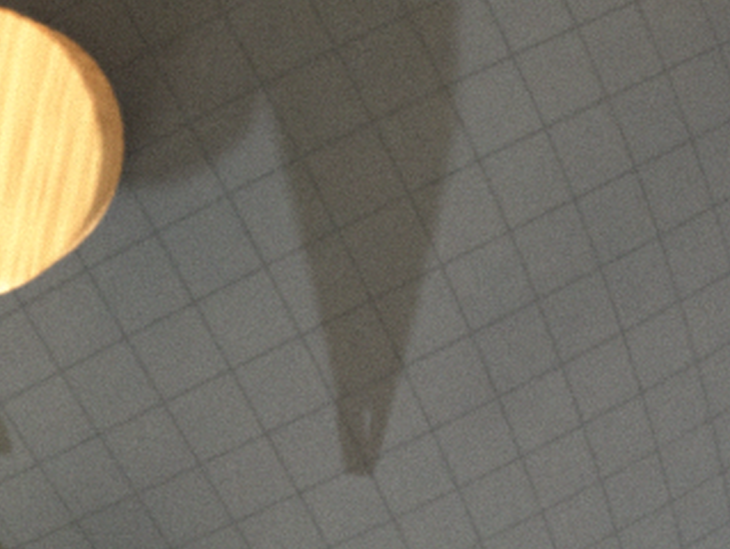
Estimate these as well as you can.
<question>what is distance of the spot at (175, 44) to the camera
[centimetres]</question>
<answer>It's about 13.9 centimetres away.</answer>
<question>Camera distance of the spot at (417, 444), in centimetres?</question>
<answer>The depth is 16.2 centimetres.</answer>
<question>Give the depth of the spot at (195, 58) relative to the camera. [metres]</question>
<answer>Roughly 0.141 metres from the viewpoint.</answer>
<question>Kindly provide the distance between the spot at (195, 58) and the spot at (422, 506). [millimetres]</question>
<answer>Straight line: 105 millimetres.</answer>
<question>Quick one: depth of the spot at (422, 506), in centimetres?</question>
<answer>The depth is 16.5 centimetres.</answer>
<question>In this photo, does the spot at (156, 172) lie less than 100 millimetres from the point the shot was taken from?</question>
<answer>no</answer>
